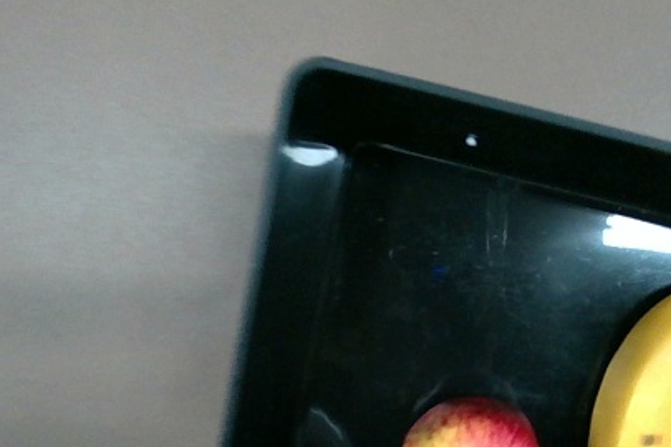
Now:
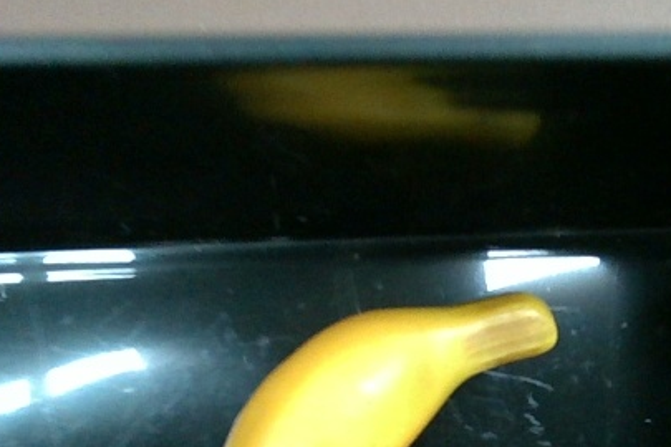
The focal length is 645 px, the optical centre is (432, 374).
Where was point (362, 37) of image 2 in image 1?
out of view
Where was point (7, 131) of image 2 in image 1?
out of view
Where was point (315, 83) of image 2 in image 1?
out of view
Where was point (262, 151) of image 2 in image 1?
out of view
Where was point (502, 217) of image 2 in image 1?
out of view
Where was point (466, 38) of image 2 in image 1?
out of view
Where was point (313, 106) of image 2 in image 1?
out of view
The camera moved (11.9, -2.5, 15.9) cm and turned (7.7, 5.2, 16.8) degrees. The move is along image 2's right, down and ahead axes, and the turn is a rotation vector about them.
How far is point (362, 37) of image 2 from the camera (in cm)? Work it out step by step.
Same point in image 1: out of view, so can't triangulate
Estimated depth: about 8.6 cm
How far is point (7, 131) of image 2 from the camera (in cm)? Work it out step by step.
Same point in image 1: out of view, so can't triangulate
Estimated depth: about 10.2 cm
